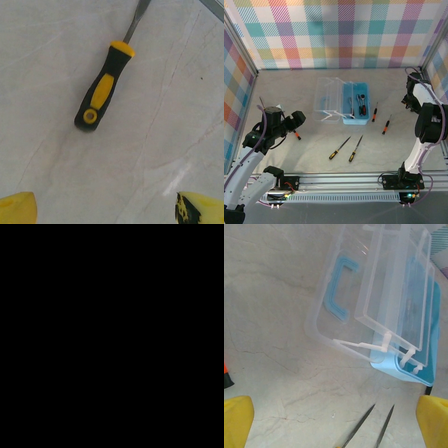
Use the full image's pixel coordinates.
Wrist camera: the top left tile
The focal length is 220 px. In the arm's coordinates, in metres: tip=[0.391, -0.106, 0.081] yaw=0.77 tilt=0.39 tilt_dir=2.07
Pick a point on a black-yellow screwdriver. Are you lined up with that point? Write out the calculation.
Black-yellow screwdriver: pixel (103, 86)
Going straight down, the gripper lands at: (95, 162)
Gap right in the picture: about 0.004 m
Gap up in the picture: about 0.053 m
Picture right, in the arm's axes = (cos(yaw), sin(yaw)) = (cos(0.77), sin(0.77)) = (0.718, 0.696)
Picture up, in the arm's axes = (-sin(yaw), cos(yaw)) = (-0.696, 0.718)
Move = gap right * picture right + gap up * picture up = 0.004 * (0.718, 0.696) + 0.053 * (-0.696, 0.718) = (-0.034, 0.041) m
New position = tip + move = (0.391, -0.106) + (-0.034, 0.041) = (0.357, -0.065) m
Length of the move = sqrt((-0.034)^2 + 0.041^2) = 0.053 m
Lined up (within 0.02 m)? 0.053 >= 0.02, so no
